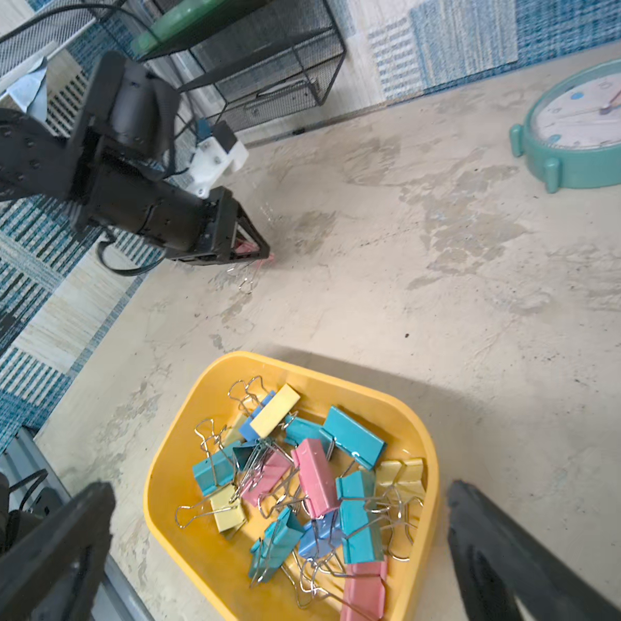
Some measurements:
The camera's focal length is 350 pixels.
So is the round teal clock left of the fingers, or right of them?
right
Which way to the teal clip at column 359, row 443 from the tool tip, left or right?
The teal clip at column 359, row 443? right.
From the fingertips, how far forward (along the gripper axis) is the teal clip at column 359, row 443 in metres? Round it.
0.15 metres along the approach axis.
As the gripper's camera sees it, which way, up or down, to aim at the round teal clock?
Up, toward the round teal clock.
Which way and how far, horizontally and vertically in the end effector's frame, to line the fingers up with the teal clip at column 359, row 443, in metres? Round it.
Go 0.06 metres to the right and 0.13 metres down.
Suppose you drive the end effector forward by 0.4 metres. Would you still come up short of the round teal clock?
No
